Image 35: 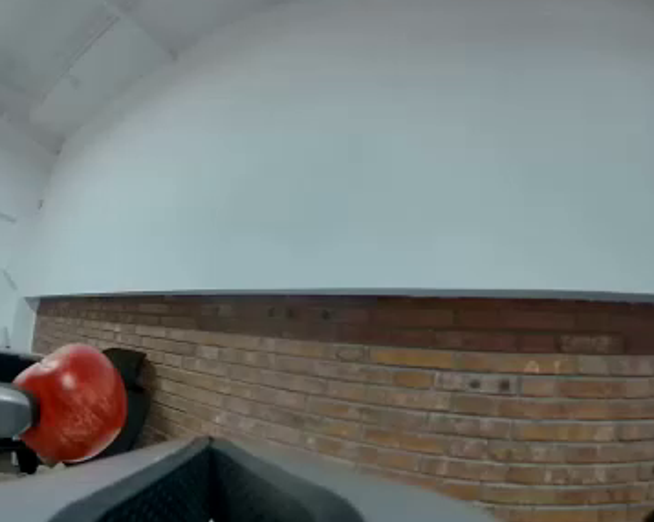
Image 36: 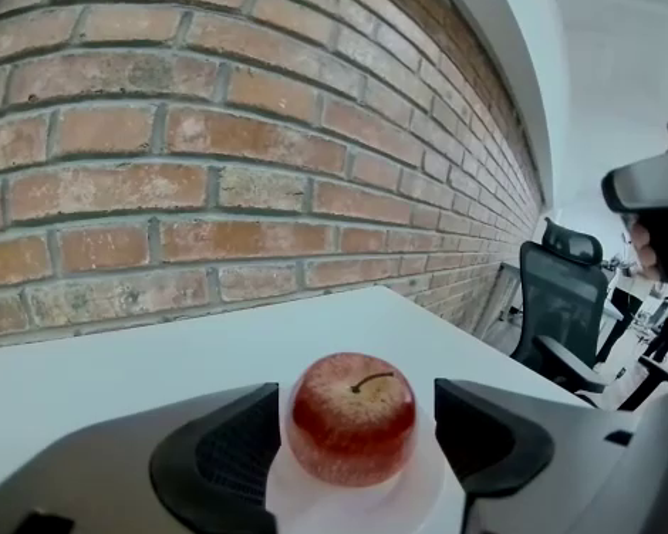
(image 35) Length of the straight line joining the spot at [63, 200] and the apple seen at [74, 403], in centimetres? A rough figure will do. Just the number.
235
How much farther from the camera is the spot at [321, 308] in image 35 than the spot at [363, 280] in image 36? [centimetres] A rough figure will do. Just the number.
49
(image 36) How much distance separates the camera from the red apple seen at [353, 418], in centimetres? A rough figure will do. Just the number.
7
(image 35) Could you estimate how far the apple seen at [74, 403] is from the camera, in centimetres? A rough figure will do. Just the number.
9
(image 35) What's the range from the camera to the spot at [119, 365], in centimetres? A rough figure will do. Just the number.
86
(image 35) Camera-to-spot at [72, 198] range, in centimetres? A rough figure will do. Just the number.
142
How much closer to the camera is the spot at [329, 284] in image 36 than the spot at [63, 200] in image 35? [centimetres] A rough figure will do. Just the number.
112
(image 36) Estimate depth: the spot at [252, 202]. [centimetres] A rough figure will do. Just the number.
25
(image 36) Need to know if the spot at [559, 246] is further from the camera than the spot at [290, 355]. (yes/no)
yes
